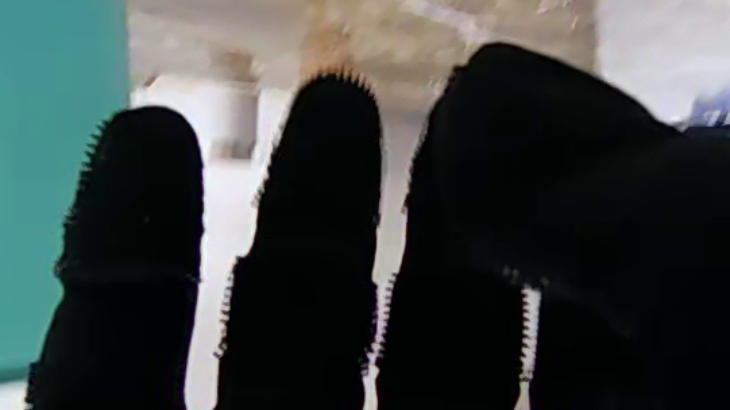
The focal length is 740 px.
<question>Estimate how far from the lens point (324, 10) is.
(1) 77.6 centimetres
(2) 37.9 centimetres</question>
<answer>(2)</answer>
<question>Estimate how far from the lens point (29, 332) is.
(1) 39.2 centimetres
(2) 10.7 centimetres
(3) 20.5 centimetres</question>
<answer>(3)</answer>
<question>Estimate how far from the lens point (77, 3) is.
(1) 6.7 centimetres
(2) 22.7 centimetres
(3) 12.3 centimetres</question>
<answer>(2)</answer>
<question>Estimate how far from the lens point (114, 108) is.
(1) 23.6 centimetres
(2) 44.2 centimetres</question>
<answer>(1)</answer>
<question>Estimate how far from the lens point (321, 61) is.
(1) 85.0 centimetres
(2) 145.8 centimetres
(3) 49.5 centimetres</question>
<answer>(3)</answer>
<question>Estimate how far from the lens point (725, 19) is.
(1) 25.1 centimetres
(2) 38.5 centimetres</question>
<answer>(2)</answer>
